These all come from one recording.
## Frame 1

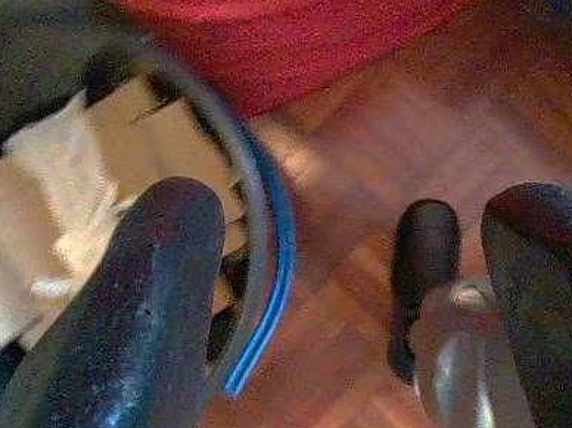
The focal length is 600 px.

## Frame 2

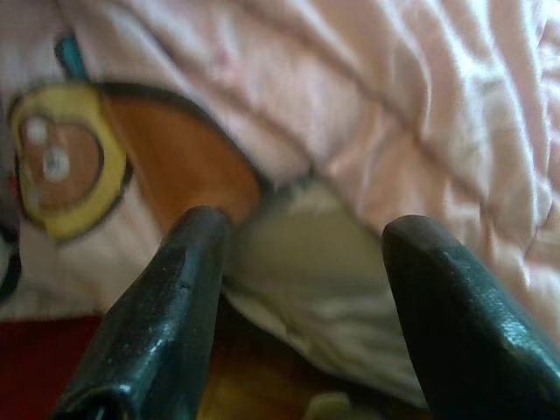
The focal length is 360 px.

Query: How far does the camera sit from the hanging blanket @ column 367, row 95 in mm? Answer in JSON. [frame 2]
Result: {"result_mm": 191}
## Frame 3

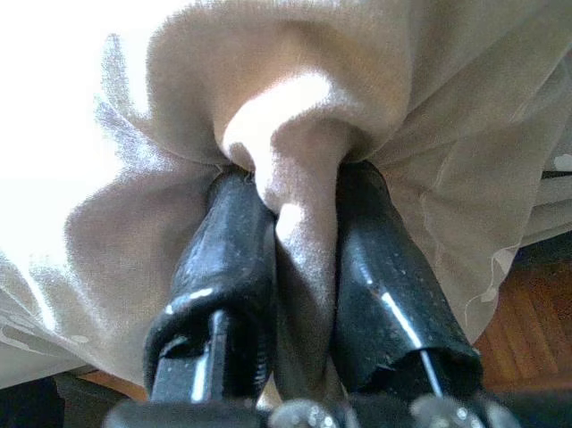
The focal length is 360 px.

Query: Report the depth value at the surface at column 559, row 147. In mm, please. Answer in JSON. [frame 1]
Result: {"result_mm": 632}
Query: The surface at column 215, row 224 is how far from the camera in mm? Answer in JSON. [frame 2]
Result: {"result_mm": 92}
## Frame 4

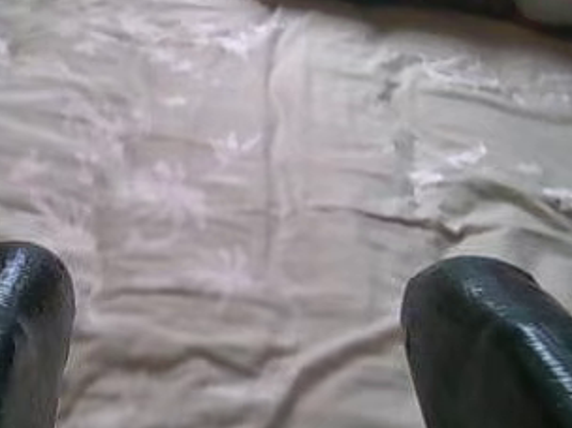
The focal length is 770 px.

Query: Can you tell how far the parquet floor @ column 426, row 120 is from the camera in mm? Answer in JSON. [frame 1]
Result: {"result_mm": 632}
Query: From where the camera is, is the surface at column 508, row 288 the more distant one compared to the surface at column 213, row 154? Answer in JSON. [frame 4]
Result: {"result": false}
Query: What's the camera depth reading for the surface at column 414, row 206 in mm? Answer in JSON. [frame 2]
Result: {"result_mm": 194}
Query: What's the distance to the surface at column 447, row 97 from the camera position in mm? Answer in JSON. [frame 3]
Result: {"result_mm": 77}
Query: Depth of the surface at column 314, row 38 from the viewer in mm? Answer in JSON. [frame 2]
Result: {"result_mm": 190}
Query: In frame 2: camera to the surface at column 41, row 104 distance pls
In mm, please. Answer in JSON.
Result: {"result_mm": 178}
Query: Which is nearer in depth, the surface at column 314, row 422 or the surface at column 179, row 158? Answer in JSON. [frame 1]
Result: {"result": "surface at column 179, row 158"}
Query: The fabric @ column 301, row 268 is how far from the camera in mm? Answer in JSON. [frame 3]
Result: {"result_mm": 57}
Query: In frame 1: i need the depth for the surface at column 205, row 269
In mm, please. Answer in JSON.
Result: {"result_mm": 87}
